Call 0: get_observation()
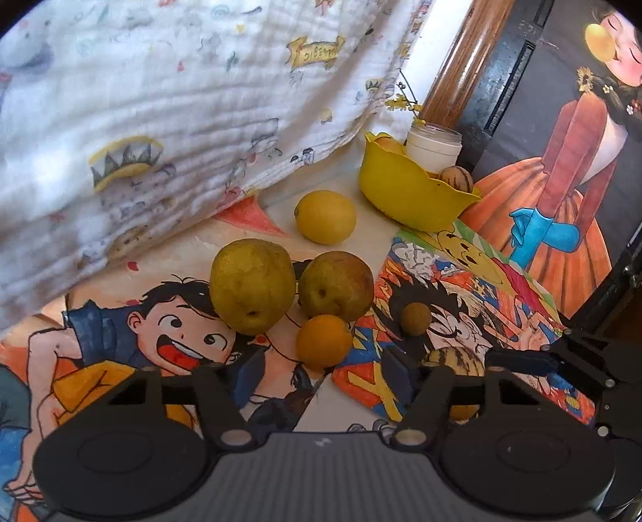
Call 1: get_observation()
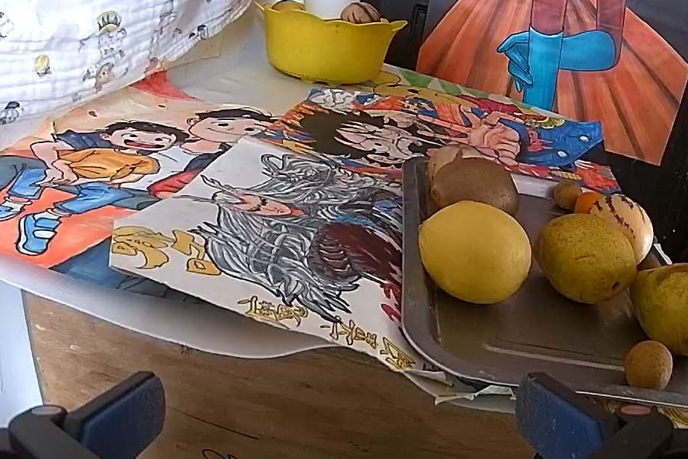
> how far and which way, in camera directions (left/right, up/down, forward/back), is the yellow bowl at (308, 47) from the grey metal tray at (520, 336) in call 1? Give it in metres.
Left by 0.138 m, up by 0.309 m and forward by 0.426 m.
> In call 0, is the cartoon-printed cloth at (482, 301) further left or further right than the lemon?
Right.
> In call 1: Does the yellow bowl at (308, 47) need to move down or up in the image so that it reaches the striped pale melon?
Down.
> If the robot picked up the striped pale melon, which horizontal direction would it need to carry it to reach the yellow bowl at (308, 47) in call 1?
Left.
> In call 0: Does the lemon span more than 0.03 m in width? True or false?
True.
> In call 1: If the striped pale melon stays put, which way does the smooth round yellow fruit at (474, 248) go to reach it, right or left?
Right.
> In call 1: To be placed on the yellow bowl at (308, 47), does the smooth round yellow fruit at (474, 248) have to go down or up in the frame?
Up.
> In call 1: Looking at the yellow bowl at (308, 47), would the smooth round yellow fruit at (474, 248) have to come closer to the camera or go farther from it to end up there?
Farther.
